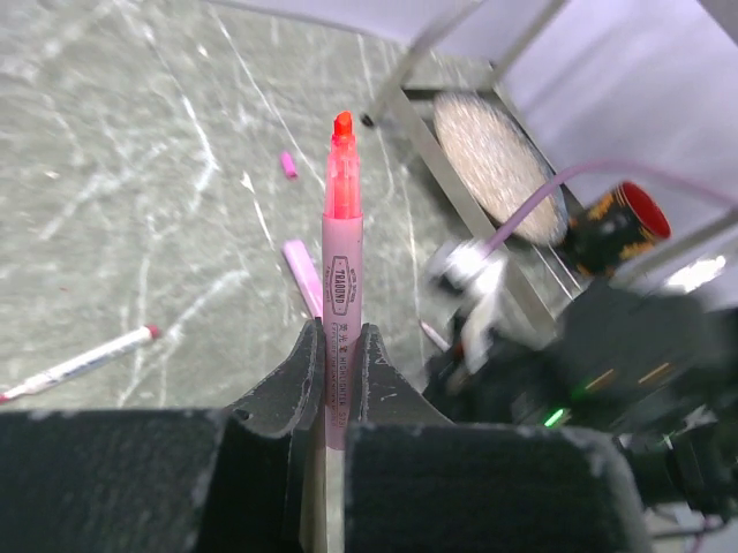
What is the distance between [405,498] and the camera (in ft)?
0.099

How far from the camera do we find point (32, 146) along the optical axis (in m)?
0.397

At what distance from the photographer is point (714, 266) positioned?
432 mm

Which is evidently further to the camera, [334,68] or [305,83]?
[334,68]

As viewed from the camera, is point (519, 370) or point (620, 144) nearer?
point (519, 370)

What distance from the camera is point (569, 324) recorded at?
222mm

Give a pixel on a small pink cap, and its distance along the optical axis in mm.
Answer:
(288, 165), 522 mm

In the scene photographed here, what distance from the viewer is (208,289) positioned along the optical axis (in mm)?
415

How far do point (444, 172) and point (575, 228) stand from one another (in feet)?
0.775

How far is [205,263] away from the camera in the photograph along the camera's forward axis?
42.6 cm

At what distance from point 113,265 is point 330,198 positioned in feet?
1.119

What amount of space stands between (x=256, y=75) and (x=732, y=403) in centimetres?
57.7

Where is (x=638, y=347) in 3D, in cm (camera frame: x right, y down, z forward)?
(12.4, 3.1, 20.4)

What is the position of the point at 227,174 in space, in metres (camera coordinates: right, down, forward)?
(-0.150, -0.113, 0.484)

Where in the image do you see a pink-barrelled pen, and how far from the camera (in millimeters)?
(341, 259), 118 millimeters

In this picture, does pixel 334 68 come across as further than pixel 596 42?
No

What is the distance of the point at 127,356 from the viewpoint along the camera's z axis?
0.358m

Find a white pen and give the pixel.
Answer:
(81, 363)

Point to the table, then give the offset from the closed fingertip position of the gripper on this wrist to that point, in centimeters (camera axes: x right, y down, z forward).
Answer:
(104, 138), offset (-24.9, -15.4, 28.4)

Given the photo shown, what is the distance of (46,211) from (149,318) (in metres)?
0.126

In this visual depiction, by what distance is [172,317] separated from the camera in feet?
1.274
